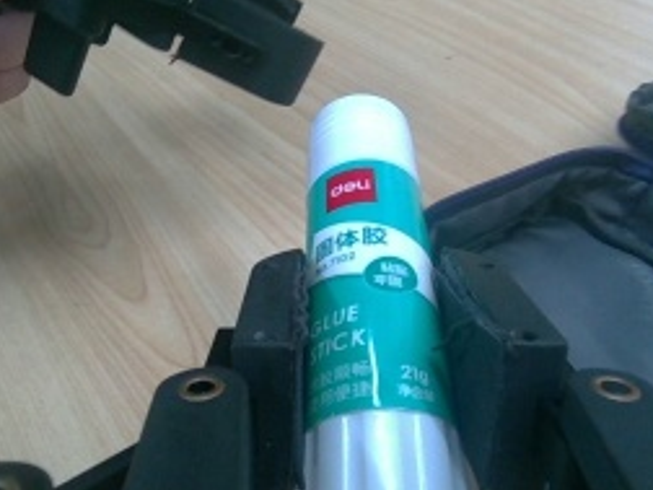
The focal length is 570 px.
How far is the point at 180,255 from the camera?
229 mm

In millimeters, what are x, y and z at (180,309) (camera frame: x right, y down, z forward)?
(-55, 24, 210)

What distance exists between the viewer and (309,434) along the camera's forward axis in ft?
0.251

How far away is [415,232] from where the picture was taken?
0.100 meters

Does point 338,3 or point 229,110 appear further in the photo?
point 338,3

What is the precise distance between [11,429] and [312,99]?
0.202m

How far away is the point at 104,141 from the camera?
285mm

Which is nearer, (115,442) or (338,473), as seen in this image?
(338,473)

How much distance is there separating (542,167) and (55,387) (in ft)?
0.598

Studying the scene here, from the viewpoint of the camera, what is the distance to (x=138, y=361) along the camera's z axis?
197 mm

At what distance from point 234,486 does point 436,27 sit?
333mm

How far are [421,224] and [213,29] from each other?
0.098 metres

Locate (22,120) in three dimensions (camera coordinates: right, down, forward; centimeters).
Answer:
(-16.3, -6.7, 30.3)

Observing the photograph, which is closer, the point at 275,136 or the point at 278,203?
the point at 278,203

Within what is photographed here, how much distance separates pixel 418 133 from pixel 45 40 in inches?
6.45

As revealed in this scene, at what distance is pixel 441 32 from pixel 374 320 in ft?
0.956

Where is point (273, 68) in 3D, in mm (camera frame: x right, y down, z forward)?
(-16, -54, 175)

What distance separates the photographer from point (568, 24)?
1.089ft

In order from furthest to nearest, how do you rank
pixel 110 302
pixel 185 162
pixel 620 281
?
pixel 185 162
pixel 110 302
pixel 620 281

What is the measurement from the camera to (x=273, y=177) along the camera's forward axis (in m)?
0.257

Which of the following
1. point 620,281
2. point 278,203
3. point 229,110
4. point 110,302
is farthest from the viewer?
point 229,110

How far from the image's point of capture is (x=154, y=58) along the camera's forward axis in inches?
13.24

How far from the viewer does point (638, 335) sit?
182 mm
